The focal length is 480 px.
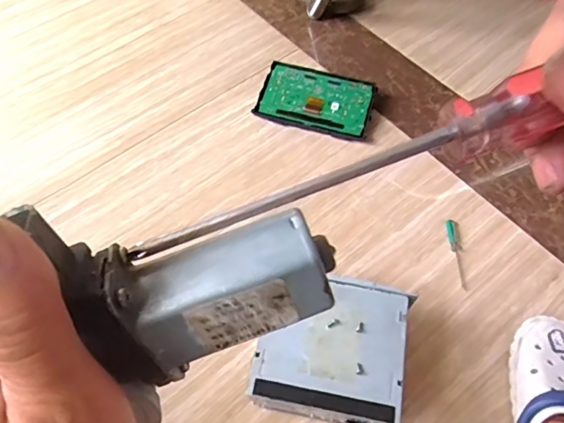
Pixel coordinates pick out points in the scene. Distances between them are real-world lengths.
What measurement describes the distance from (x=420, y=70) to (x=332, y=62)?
0.533 feet

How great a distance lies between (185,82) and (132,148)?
169 millimetres

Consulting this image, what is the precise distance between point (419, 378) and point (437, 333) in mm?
69

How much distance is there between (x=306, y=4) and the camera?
942 millimetres

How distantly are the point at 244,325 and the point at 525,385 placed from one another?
55.7cm

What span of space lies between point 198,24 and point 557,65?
91.1 centimetres

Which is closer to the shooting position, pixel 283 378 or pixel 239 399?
pixel 283 378

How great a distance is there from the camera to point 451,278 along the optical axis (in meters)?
0.72

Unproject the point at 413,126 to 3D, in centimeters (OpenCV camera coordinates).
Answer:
(23.0, -14.8, 83.7)

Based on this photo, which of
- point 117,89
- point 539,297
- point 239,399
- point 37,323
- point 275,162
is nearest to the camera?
point 37,323

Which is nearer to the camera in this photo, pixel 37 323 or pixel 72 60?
pixel 37 323

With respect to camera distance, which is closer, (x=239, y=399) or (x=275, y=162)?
(x=239, y=399)

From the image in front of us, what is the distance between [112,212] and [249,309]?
64.7 centimetres

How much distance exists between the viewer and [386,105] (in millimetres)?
852

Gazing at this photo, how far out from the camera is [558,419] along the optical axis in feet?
1.78

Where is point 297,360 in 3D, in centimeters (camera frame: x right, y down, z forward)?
(1.8, 17.1, 55.1)

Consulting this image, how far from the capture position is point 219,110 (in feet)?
2.80

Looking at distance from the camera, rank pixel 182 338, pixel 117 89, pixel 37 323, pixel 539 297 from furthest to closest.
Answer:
pixel 117 89 → pixel 539 297 → pixel 182 338 → pixel 37 323

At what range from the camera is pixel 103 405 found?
14.4cm

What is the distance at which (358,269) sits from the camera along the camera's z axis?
0.72m

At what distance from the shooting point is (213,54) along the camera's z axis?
90.3cm

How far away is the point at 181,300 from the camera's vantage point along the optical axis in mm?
152

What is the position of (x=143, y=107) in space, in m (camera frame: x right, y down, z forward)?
(-0.248, -0.186, 0.861)
